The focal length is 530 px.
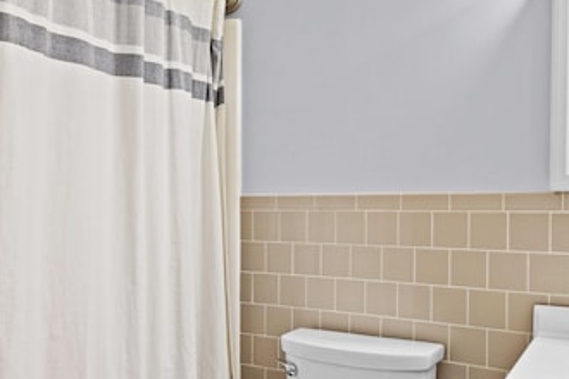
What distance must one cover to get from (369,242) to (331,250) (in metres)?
0.14

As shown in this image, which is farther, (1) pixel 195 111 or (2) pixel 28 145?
(1) pixel 195 111

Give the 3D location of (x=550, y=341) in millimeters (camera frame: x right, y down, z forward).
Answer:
(696, 399, 1291)

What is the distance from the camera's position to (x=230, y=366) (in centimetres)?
188

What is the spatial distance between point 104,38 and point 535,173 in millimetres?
1242

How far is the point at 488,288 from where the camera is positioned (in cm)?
146

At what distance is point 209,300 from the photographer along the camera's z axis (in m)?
1.78

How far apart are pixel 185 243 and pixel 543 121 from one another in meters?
1.12

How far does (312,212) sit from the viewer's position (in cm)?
181

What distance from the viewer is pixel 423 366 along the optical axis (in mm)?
1391

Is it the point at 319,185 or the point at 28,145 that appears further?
the point at 319,185

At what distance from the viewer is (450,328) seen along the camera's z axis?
1509 millimetres

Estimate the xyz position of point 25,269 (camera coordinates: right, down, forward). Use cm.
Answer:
(-59, 19, 131)

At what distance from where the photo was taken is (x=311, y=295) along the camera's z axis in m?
1.79

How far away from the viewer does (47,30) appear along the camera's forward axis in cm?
140

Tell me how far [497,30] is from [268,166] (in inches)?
34.5

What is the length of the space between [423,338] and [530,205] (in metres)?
0.51

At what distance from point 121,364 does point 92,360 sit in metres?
0.11

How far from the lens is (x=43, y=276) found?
1.35 metres

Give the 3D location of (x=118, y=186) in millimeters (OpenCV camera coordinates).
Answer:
(-456, -3, 1560)
